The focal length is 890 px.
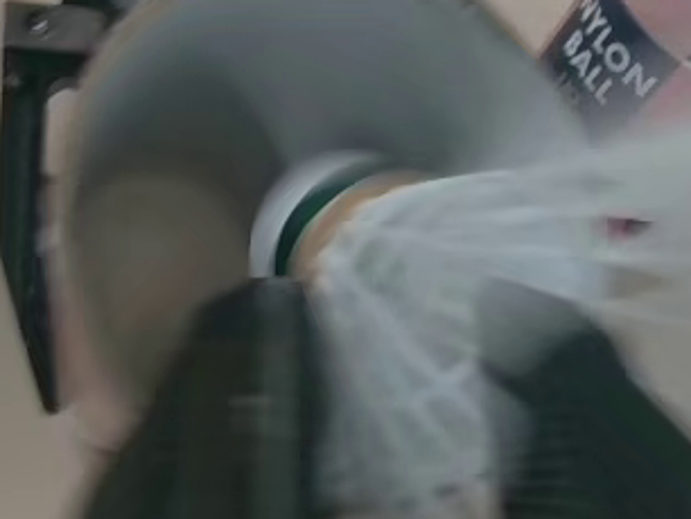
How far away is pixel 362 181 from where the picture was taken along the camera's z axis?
117mm

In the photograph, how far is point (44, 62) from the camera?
157 mm

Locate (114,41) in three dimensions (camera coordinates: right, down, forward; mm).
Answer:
(-29, -28, 110)

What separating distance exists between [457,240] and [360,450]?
26mm

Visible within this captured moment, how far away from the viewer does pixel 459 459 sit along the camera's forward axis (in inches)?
3.12

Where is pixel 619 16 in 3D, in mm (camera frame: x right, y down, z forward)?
(80, -71, 258)

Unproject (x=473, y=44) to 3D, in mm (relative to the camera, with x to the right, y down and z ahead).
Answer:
(18, -30, 124)

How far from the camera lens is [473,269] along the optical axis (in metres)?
0.092

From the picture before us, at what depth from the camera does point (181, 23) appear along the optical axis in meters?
0.116

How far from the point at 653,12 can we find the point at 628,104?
0.094ft

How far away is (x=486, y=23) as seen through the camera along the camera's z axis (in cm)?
12.4

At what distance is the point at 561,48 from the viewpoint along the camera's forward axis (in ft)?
0.918

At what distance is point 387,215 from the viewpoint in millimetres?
98

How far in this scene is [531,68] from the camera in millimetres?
123

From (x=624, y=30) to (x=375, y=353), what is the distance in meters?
0.203
